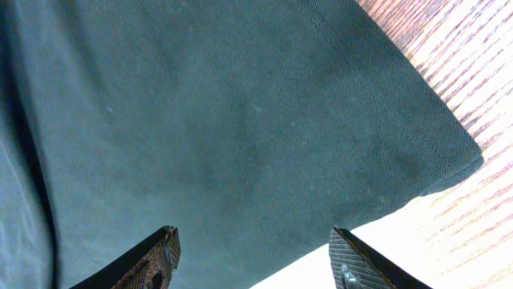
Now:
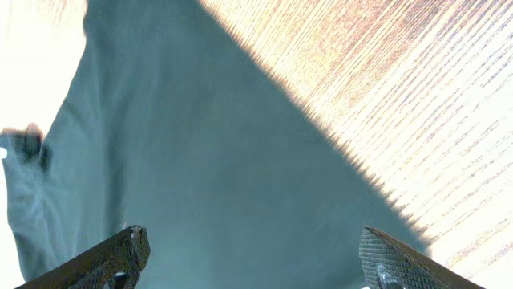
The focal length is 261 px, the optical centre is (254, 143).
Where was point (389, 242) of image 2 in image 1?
on the gripper
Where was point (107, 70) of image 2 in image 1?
out of view
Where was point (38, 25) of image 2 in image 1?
out of view
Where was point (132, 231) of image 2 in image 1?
on the gripper
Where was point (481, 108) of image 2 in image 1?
out of view
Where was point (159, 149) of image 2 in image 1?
[82, 169]
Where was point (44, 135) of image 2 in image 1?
out of view
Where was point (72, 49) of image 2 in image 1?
out of view
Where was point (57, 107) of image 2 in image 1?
out of view
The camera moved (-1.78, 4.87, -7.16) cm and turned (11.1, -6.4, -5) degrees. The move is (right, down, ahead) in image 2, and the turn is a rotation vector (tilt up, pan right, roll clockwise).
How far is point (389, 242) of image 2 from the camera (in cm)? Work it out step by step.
In image 1: it moves with the camera, so can't triangulate
Estimated depth ~ 7.8 cm
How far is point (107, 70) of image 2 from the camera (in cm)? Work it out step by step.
In image 1: out of view, so can't triangulate
Estimated depth ~ 32.5 cm
